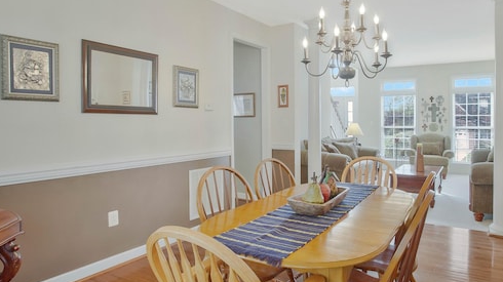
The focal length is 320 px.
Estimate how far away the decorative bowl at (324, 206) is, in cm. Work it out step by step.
Opposite edges: (287, 204), (347, 193)
Real size ≈ 32.3 cm
Size in pixels = sqrt((347 - 287)^2 + (204 - 193)^2) = 61 px
Depth = focal length * real size / size in pixels = 320 * 32.3 / 61 = 169.4 cm
